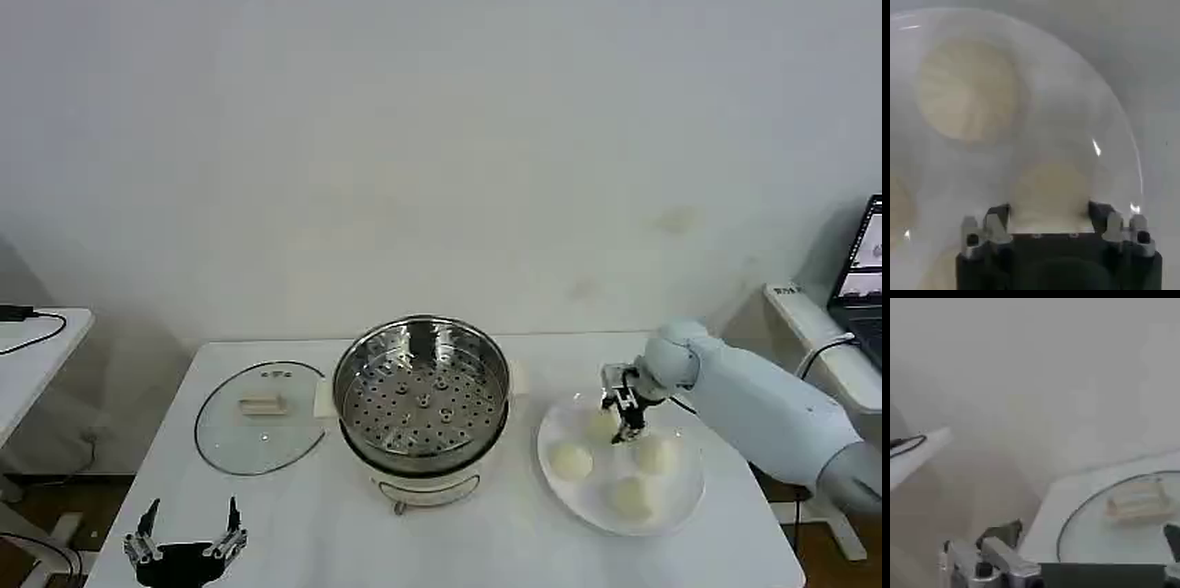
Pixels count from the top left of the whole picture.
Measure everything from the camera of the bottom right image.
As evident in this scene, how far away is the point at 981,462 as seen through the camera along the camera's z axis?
2.995ft

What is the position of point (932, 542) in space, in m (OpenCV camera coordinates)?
(-0.293, 0.287, 1.102)

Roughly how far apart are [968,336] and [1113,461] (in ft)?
1.334

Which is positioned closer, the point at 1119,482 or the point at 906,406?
the point at 1119,482

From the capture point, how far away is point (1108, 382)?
71.9cm

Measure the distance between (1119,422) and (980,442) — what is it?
13.29 inches

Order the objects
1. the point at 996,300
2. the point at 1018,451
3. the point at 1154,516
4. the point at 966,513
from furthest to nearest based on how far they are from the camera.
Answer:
the point at 966,513
the point at 1018,451
the point at 996,300
the point at 1154,516

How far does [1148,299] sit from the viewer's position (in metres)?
0.628

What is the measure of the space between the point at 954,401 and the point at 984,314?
8.51 inches

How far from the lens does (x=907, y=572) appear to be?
1.205 meters

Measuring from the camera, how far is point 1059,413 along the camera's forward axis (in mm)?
785

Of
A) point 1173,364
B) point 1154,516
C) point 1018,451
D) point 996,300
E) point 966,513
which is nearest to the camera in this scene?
point 1154,516

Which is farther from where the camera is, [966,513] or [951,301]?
[966,513]

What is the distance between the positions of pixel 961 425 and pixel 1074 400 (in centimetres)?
28.7

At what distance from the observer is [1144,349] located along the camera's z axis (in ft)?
2.188

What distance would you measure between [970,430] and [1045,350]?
275mm

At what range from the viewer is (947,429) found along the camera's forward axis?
754mm

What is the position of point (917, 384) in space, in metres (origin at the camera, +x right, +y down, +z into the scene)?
(-0.268, -0.134, 0.875)

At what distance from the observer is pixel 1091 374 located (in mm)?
723

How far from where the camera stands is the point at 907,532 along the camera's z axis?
44.00 inches

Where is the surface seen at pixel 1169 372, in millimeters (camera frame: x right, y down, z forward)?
(257, -134, 669)

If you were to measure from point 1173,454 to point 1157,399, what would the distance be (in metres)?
0.118

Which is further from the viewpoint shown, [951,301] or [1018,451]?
[1018,451]
